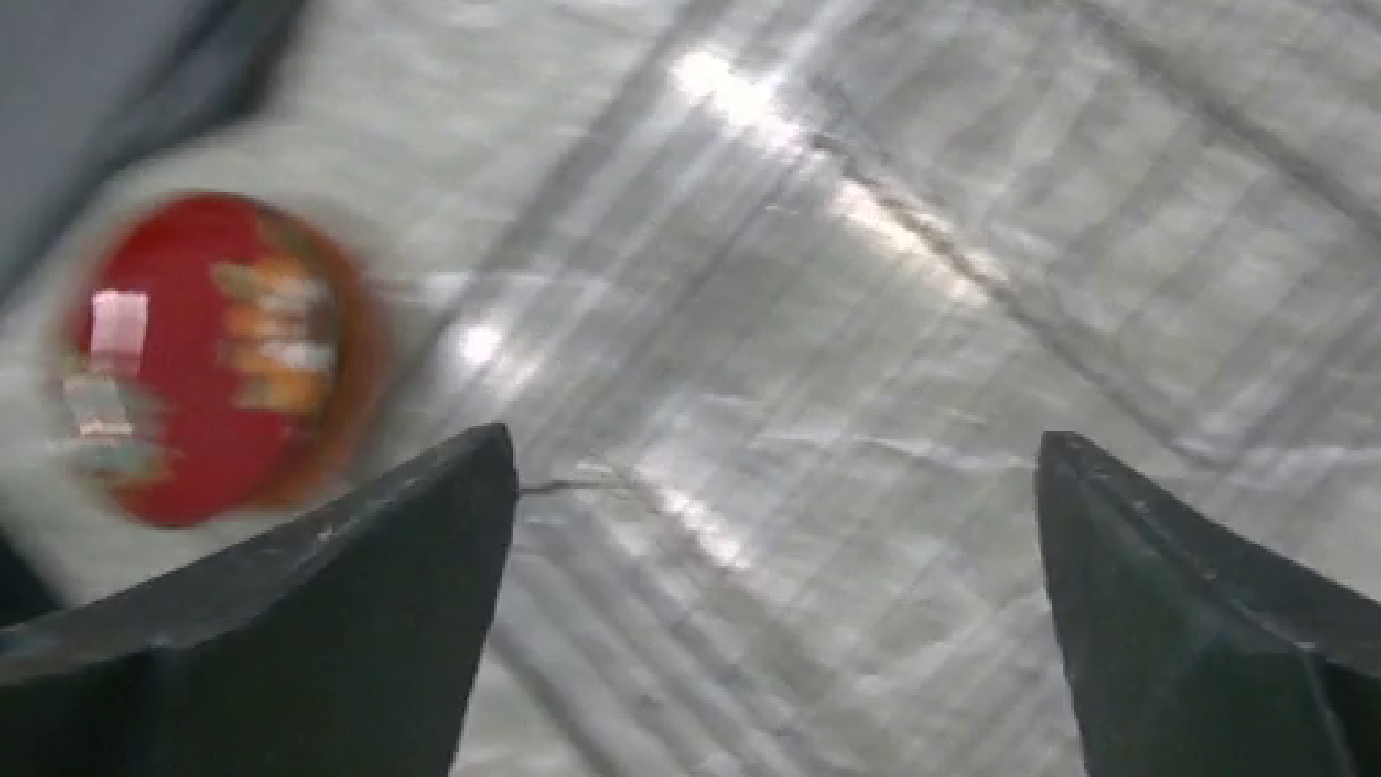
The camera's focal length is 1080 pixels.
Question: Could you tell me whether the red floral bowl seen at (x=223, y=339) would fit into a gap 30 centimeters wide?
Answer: yes

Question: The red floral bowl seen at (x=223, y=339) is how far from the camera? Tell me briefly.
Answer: The red floral bowl seen at (x=223, y=339) lies at roughly 50.8 centimeters from the camera.

